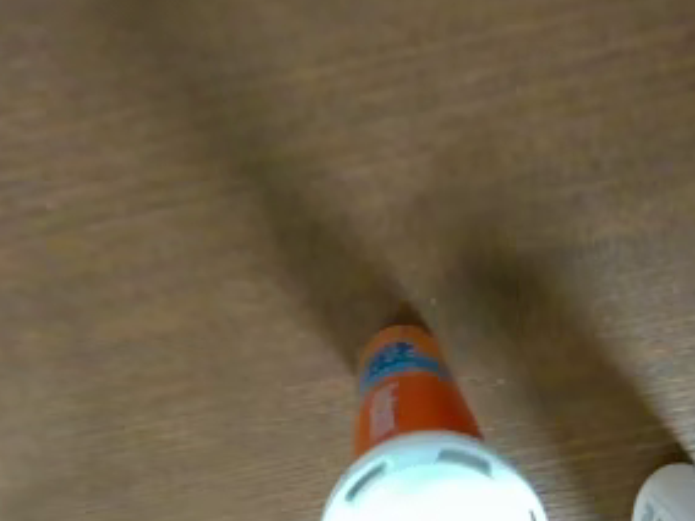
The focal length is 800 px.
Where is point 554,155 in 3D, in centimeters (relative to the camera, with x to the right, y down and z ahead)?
(6.3, -3.2, 24.4)

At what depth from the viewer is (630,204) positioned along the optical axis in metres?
0.24

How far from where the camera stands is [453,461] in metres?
0.11

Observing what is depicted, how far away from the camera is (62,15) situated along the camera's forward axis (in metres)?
0.25

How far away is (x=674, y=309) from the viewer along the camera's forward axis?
24.6 centimetres

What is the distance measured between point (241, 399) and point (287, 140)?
0.08 meters

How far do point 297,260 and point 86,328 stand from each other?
7.1cm

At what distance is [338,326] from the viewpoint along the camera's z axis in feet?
0.82

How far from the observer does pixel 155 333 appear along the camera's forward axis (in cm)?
25.2

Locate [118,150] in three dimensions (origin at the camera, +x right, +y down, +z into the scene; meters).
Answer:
(-0.071, -0.034, 0.248)

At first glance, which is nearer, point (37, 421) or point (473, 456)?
point (473, 456)

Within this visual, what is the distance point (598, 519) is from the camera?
251 millimetres

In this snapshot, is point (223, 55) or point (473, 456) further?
point (223, 55)

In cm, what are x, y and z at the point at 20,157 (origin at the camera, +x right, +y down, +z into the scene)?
(-10.1, -3.2, 24.9)

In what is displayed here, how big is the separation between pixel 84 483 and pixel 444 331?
5.00 inches

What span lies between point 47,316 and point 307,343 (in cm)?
8.3

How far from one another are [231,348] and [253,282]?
0.02 metres

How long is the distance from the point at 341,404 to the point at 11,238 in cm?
11.7

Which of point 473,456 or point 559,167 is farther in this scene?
point 559,167

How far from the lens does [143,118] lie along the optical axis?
0.25 metres

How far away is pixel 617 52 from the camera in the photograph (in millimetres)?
241
